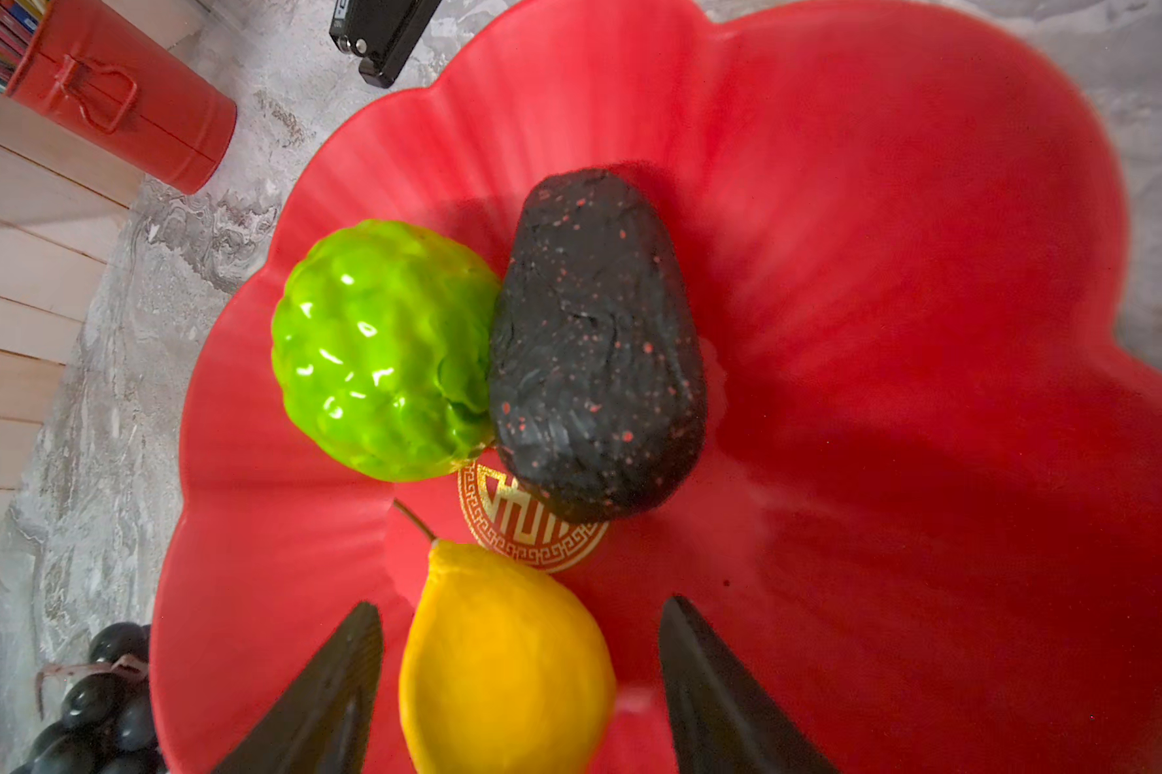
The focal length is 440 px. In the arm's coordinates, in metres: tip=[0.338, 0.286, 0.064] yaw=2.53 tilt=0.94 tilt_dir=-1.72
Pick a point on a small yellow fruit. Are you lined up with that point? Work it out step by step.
Small yellow fruit: at (508, 674)
Going straight down, the gripper lands at: (540, 615)
Gap right in the picture ≈ -0.004 m
Gap up in the picture ≈ -0.010 m
Picture right, in the arm's axes = (cos(yaw), sin(yaw)) = (cos(2.53), sin(2.53)) = (-0.819, 0.574)
Picture up, in the arm's axes = (-sin(yaw), cos(yaw)) = (-0.574, -0.819)
Move = gap right × picture right + gap up × picture up = -0.004 × (-0.819, 0.574) + (-0.010) × (-0.574, -0.819) = (0.009, 0.006) m
Target = tip + move = (0.338, 0.286) + (0.009, 0.006) = (0.347, 0.292) m
Distance to move = √(0.009² + 0.006²) = 0.011 m
Lined up (within 0.02 m)? 0.011 < 0.02, so yes
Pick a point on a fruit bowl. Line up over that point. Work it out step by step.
Fruit bowl: at (913, 533)
Going straight down, the gripper lands at: (540, 615)
Gap right in the picture ≈ 0.076 m
Gap up in the picture ≈ 0.017 m
Picture right, in the arm's axes = (cos(yaw), sin(yaw)) = (cos(2.53), sin(2.53)) = (-0.819, 0.574)
Picture up, in the arm's axes = (-sin(yaw), cos(yaw)) = (-0.574, -0.819)
Move = gap right × picture right + gap up × picture up = 0.076 × (-0.819, 0.574) + 0.017 × (-0.574, -0.819) = (-0.072, 0.030) m
Target = tip + move = (0.338, 0.286) + (-0.072, 0.030) = (0.266, 0.316) m
Distance to move = √((-0.072)² + 0.030²) = 0.078 m
Lined up before the move (within 0.02 m)? 0.078 ≥ 0.02, so no
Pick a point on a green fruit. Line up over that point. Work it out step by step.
Green fruit: at (382, 323)
Going straight down, the gripper lands at: (540, 615)
Gap right in the picture ≈ -0.026 m
Gap up in the picture ≈ 0.065 m
Picture right, in the arm's axes = (cos(yaw), sin(yaw)) = (cos(2.53), sin(2.53)) = (-0.819, 0.574)
Picture up, in the arm's axes = (-sin(yaw), cos(yaw)) = (-0.574, -0.819)
Move = gap right × picture right + gap up × picture up = -0.026 × (-0.819, 0.574) + 0.065 × (-0.574, -0.819) = (-0.016, -0.068) m
Target = tip + move = (0.338, 0.286) + (-0.016, -0.068) = (0.322, 0.218) m
Distance to move = √((-0.016)² + (-0.068)²) = 0.070 m
Lined up before the move (within 0.02 m)? 0.070 ≥ 0.02, so no
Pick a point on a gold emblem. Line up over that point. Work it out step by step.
Gold emblem: at (508, 519)
Going straight down, the gripper lands at: (540, 615)
Gap right in the picture ≈ -0.029 m
Gap up in the picture ≈ 0.022 m
Picture right, in the arm's axes = (cos(yaw), sin(yaw)) = (cos(2.53), sin(2.53)) = (-0.819, 0.574)
Picture up, in the arm's axes = (-sin(yaw), cos(yaw)) = (-0.574, -0.819)
Move = gap right × picture right + gap up × picture up = -0.029 × (-0.819, 0.574) + 0.022 × (-0.574, -0.819) = (0.011, -0.035) m
Target = tip + move = (0.338, 0.286) + (0.011, -0.035) = (0.349, 0.251) m
Distance to move = √(0.011² + (-0.035)²) = 0.037 m
Lined up before the move (within 0.02 m)? 0.037 ≥ 0.02, so no
